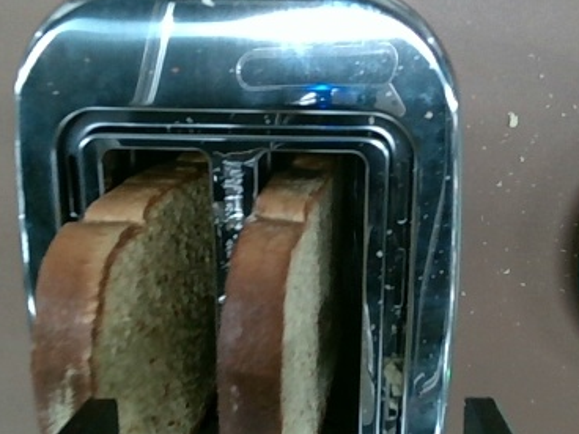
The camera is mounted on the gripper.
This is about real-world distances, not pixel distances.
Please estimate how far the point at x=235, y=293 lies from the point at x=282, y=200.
They're about 38 mm apart.

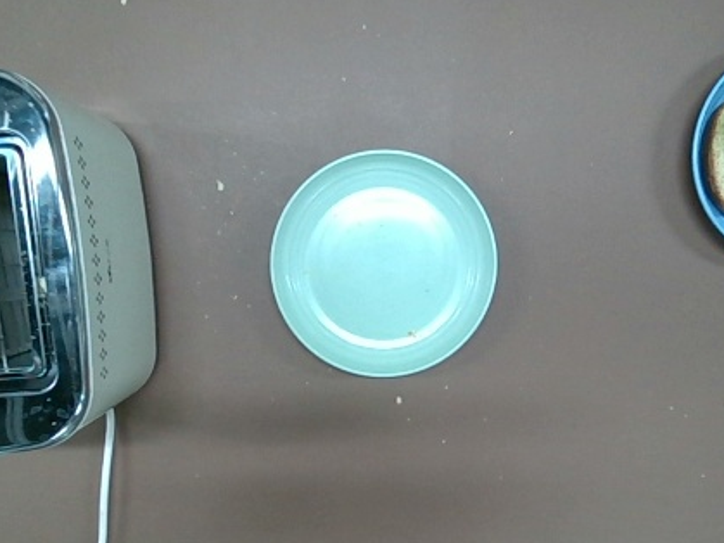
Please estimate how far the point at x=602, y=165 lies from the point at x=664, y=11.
They're about 142 mm apart.

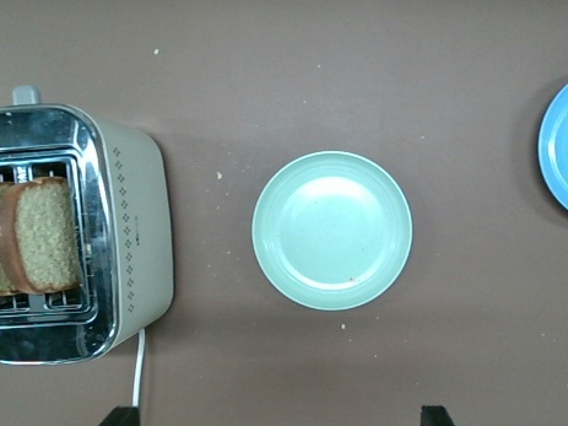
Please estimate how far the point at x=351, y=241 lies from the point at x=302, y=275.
They're about 77 mm apart.

